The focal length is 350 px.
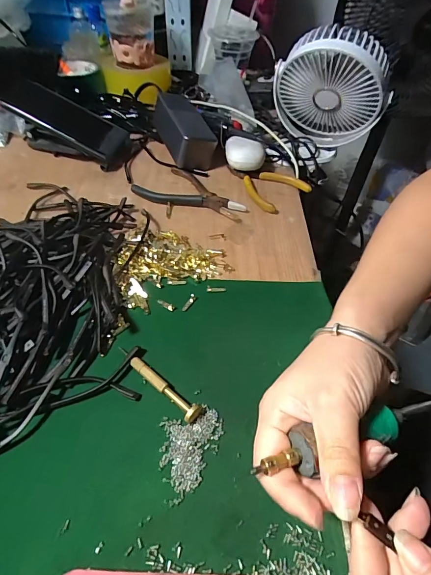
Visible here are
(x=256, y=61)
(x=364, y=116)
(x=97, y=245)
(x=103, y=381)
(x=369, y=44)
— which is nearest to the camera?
(x=103, y=381)

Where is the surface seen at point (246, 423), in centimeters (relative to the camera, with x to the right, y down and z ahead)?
(2.5, 10.7, 27.3)

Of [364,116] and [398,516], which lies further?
[364,116]

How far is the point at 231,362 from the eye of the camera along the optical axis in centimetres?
30.9

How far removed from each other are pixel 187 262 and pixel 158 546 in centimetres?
25.3

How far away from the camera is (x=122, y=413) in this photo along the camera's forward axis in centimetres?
27.7

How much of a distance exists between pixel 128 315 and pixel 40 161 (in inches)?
13.35

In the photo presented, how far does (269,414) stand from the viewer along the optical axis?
20.6cm

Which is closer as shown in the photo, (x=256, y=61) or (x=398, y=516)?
(x=398, y=516)

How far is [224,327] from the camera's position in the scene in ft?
1.09

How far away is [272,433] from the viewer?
200 millimetres

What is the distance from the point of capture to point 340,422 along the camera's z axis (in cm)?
17.9

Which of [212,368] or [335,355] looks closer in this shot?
[335,355]

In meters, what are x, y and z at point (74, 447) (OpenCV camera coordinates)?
(-0.105, 0.119, 0.259)

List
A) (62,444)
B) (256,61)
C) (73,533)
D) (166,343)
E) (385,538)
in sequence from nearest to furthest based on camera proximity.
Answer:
1. (385,538)
2. (73,533)
3. (62,444)
4. (166,343)
5. (256,61)

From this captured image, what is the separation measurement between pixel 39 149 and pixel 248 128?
0.34 metres

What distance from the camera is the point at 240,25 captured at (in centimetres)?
69.4

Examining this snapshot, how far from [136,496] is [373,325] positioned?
0.20 m

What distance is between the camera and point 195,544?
22.3 cm

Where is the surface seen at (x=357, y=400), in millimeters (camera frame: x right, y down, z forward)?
(75, 60, 184)

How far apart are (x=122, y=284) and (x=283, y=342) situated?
0.563 feet

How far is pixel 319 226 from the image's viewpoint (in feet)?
4.80

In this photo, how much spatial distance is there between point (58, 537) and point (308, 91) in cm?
56.2
